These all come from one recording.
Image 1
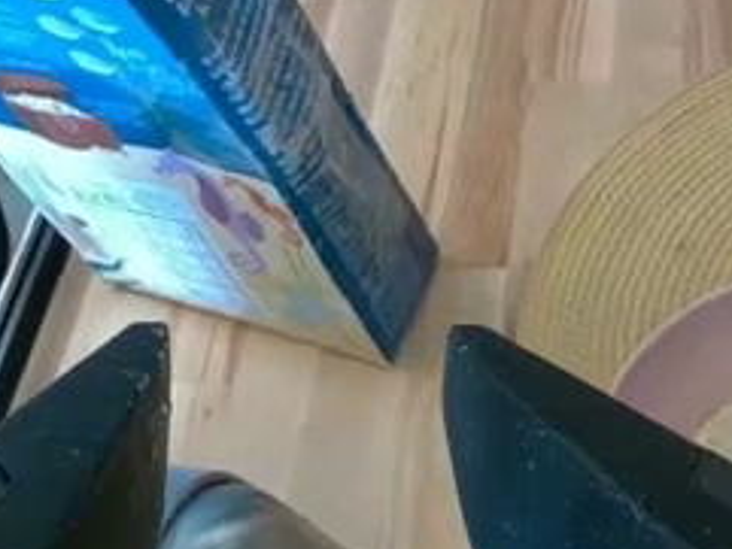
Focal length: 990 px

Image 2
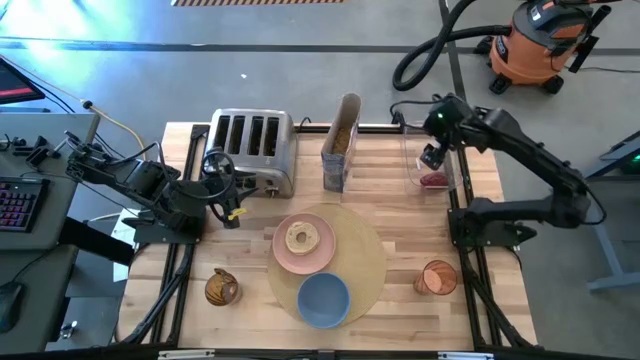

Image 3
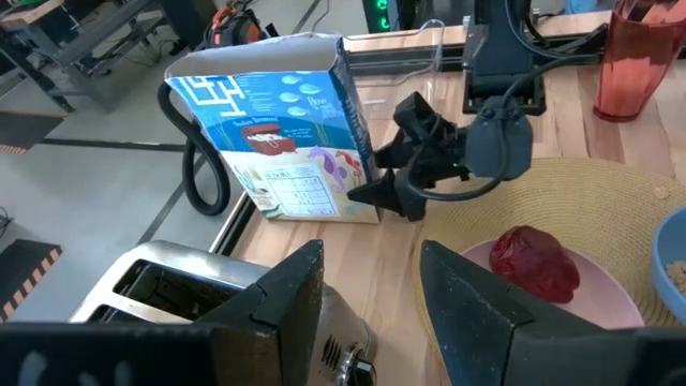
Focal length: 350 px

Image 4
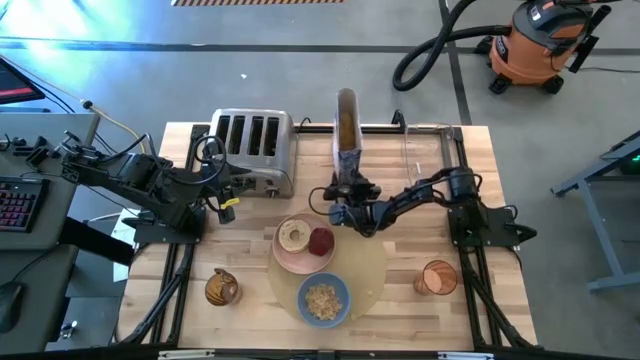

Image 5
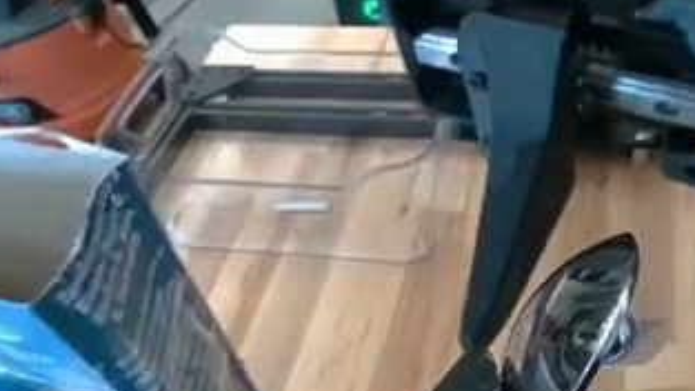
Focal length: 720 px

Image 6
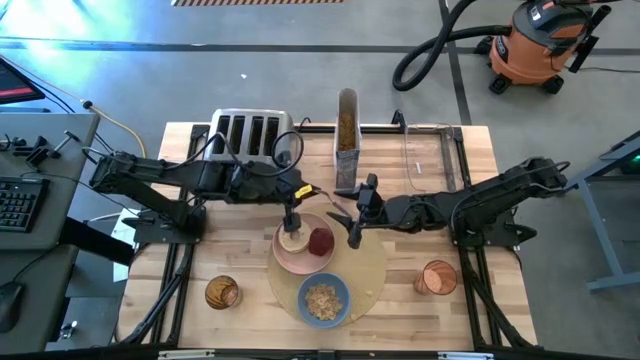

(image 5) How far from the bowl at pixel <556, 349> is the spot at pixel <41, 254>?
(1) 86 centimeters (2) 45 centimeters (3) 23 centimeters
(3)
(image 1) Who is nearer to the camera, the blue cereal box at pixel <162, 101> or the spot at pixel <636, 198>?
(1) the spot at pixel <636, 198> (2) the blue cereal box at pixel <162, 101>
(2)
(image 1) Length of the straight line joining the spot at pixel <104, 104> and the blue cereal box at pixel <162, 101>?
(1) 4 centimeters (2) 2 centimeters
(1)
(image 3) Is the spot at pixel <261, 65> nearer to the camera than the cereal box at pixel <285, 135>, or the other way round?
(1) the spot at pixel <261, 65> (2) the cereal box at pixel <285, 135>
(1)
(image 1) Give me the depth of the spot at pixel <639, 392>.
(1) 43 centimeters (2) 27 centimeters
(1)
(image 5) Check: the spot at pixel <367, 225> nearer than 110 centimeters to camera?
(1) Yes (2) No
(1)
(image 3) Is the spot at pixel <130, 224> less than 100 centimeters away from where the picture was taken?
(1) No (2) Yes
(1)
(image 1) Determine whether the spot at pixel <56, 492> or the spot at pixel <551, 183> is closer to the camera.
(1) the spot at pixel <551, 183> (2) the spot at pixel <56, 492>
(2)
